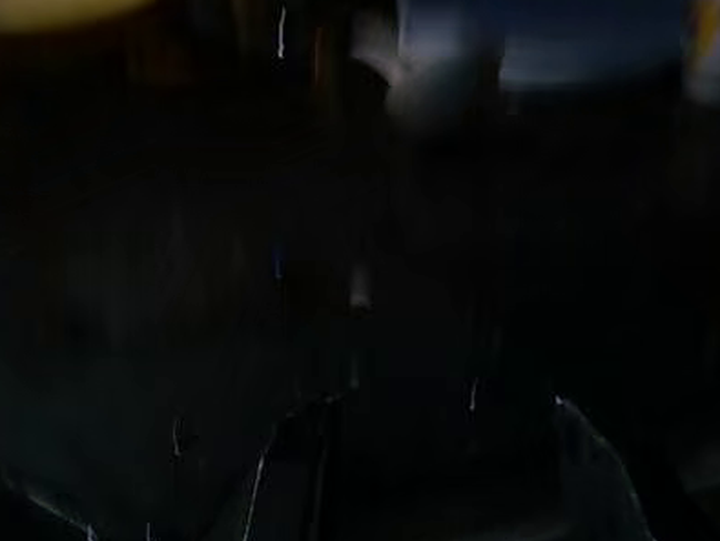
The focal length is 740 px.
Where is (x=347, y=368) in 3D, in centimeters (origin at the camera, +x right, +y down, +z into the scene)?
(-0.4, 3.6, 26.8)

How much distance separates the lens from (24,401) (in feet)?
0.849

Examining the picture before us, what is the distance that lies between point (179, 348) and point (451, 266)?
0.118m

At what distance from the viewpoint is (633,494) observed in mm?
81

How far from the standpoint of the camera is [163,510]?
0.223m

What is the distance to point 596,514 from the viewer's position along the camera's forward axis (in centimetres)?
8.8

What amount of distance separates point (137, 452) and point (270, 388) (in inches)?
1.92

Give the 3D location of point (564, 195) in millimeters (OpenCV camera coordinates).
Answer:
(102, -37, 368)

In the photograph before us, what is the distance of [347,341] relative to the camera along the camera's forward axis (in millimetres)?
280

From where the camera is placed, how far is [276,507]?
8.0 cm

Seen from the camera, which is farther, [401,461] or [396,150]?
[396,150]

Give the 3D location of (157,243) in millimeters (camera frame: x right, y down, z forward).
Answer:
(-92, -12, 340)

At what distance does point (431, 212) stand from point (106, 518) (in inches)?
8.03

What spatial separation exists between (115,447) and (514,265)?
176 mm

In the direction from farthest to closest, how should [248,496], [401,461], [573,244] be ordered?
[573,244] > [401,461] > [248,496]

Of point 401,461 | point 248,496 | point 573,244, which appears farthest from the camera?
point 573,244

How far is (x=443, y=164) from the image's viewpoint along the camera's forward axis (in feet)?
1.312

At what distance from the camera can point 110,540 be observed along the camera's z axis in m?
0.216

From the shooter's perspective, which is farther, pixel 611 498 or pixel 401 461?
pixel 401 461

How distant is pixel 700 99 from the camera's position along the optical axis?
0.445 metres

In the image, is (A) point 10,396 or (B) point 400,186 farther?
(B) point 400,186

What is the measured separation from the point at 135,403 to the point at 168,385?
0.042 feet

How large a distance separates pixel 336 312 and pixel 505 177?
0.465 feet
